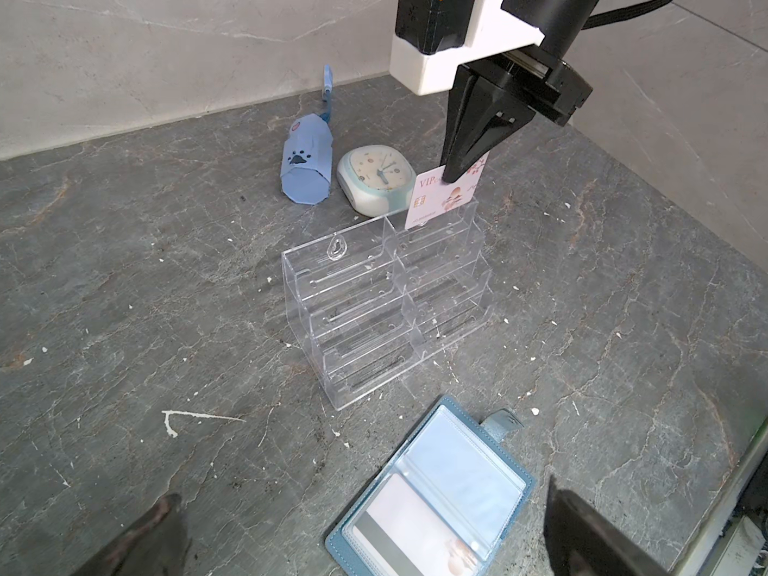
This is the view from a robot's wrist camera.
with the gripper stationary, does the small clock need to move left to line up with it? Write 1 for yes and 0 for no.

1

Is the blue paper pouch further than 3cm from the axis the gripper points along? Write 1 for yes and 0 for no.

1

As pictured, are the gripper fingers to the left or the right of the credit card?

Left

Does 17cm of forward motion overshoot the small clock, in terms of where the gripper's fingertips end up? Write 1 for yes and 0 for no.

0

